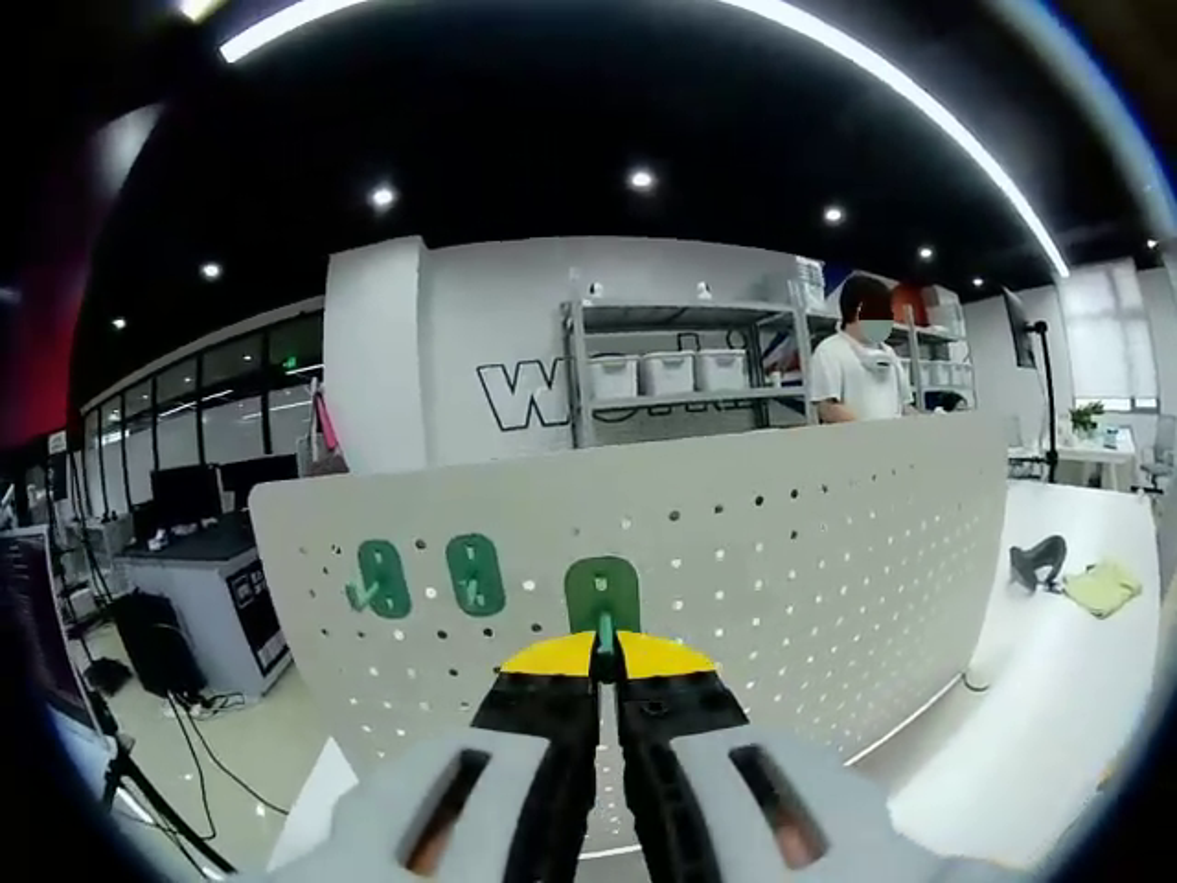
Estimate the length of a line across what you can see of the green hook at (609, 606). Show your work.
Real span: about 2.4 cm
Edges: (566, 609), (638, 604)
Apparent span = sqrt((638 - 566)^2 + (609 - 604)^2) = 72 px
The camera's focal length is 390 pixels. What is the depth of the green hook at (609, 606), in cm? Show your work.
Distance from the camera = focal length * real span / apparent span = 390 * 2.4 / 72 = 13.0 cm
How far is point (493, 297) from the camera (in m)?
2.50
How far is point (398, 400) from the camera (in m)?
2.17
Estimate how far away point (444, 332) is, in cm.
244.9
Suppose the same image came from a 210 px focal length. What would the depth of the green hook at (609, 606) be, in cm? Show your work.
Distance from the camera = focal length * real span / apparent span = 210 * 2.4 / 72 = 7.0 cm
